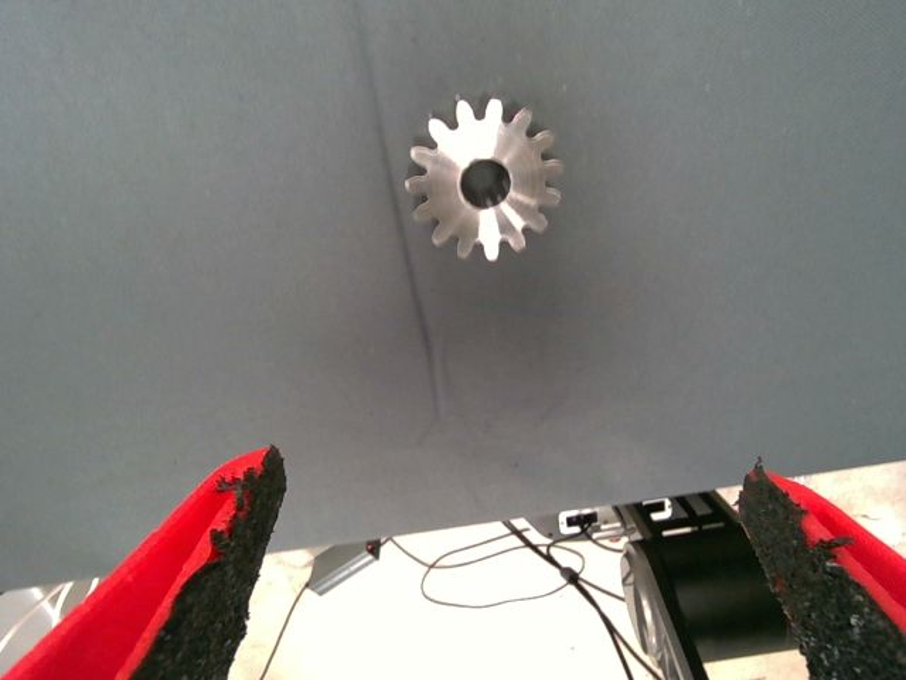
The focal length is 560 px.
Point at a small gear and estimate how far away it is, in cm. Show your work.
Location: (483, 184)
Opposite edges: (477, 243), (491, 99)
Size in the image = √((491 − 477)² + (243 − 99)²) = 145 px
Real size ≈ 5.1 cm
Distance = focal length × real size ÷ size in the image = 560 × 5.1 ÷ 145 = 19.7 cm
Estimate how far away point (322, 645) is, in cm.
155.8
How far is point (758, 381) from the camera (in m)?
0.259
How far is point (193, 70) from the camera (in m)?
0.187
